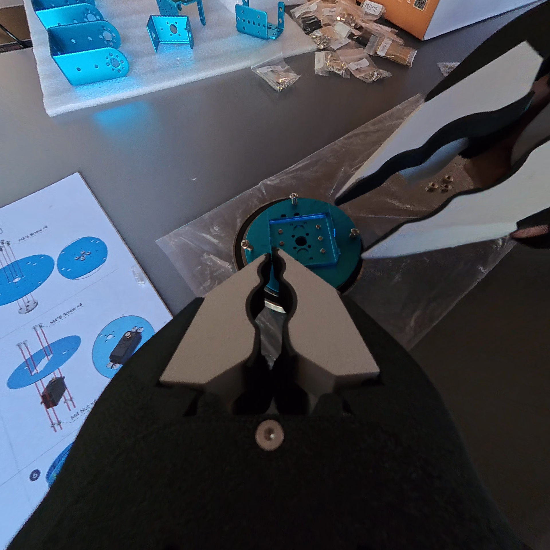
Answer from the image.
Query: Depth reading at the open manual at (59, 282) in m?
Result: 0.168
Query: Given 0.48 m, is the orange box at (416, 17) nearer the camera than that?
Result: yep
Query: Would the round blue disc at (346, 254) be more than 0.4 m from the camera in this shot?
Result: nope
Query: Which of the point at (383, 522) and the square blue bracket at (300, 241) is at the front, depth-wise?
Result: point at (383, 522)
